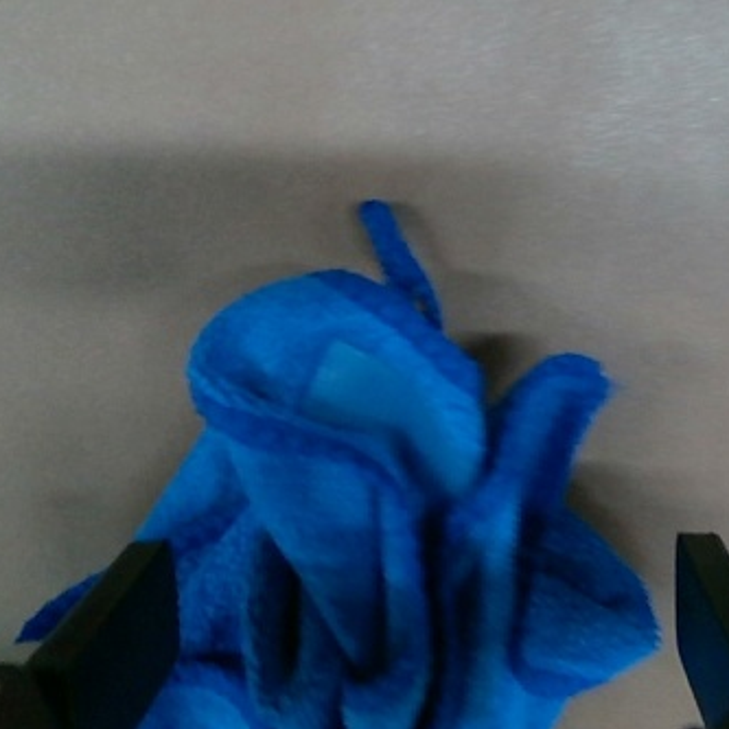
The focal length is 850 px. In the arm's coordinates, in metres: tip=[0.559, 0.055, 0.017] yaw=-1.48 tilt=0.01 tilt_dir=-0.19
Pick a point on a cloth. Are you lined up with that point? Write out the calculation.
Cloth: pixel (401, 600)
Spot straight below the gripper: (426, 552)
Error right in the picture: about -0.004 m
Error up in the picture: about 0.001 m
Picture right, in the arm's axes = (cos(yaw), sin(yaw)) = (cos(-1.48), sin(-1.48)) = (0.091, -0.996)
Picture up, in the arm's axes = (-sin(yaw), cos(yaw)) = (0.996, 0.091)
Move = error right * picture right + error up * picture up = -0.004 * (0.091, -0.996) + 0.001 * (0.996, 0.091) = (0.001, 0.004) m
New position = tip + move = (0.559, 0.055) + (0.001, 0.004) = (0.560, 0.059) m
Distance to move = sqrt(0.001^2 + 0.004^2) = 0.004 m
Lined up (within 0.02 m)? 0.004 < 0.02, so yes
